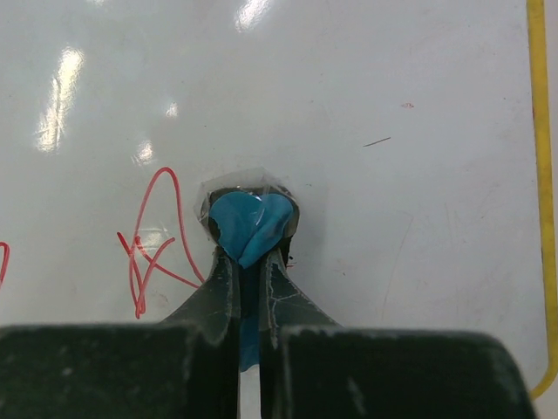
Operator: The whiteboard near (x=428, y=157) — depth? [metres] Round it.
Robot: Roughly 0.15 metres.
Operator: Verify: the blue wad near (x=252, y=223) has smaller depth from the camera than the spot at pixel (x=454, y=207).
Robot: Yes.
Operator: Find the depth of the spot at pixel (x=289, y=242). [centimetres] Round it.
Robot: Roughly 14 centimetres.
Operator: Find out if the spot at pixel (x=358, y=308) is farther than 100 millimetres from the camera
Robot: Yes.
